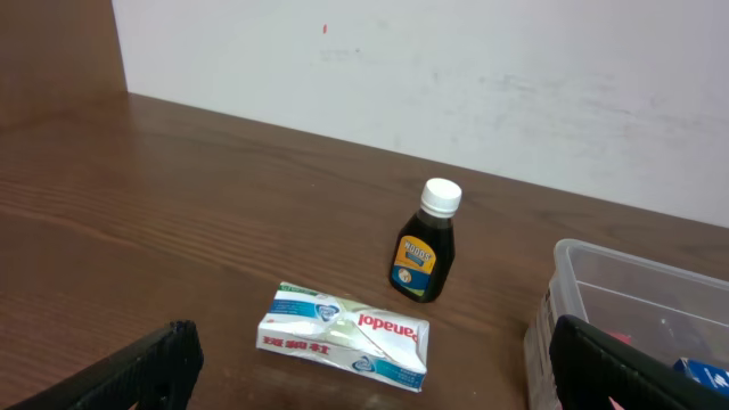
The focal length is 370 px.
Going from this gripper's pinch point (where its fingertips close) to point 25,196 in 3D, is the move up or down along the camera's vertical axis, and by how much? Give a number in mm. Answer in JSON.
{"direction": "up", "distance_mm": 44}

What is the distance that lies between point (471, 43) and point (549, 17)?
0.103 metres

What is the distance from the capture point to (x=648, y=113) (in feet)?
1.693

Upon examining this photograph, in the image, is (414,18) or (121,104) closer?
(414,18)

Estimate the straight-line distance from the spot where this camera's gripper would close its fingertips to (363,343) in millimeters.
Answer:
173

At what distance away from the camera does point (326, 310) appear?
0.271m

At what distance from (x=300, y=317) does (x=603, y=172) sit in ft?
1.740

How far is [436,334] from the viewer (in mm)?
314

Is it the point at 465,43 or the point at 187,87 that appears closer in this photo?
the point at 465,43

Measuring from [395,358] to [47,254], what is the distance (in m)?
0.314

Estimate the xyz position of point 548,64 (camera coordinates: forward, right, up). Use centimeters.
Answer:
(51.1, 25.1, 19.7)

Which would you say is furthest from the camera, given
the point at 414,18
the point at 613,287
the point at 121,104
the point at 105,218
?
the point at 121,104

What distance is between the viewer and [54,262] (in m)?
0.314

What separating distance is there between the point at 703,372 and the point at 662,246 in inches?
10.59

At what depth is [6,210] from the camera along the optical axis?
36.0 cm

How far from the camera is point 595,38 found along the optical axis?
0.485 meters

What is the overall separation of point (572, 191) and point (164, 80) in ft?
2.357

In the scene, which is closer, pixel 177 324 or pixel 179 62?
pixel 177 324

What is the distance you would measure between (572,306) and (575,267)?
0.078 meters

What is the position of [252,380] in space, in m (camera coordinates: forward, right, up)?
(0.254, -0.080, -0.121)

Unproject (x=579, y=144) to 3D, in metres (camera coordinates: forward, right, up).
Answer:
(0.555, 0.320, 0.093)

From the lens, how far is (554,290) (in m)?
0.248

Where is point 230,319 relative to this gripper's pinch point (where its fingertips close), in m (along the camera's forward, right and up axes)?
(0.199, -0.108, -0.057)

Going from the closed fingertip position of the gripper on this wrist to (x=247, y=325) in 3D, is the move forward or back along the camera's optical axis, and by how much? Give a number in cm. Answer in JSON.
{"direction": "forward", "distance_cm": 19.7}

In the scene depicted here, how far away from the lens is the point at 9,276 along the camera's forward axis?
0.296 meters

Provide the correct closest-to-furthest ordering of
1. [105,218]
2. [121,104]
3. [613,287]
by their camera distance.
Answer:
[613,287]
[105,218]
[121,104]

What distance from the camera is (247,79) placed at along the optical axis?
0.612 metres
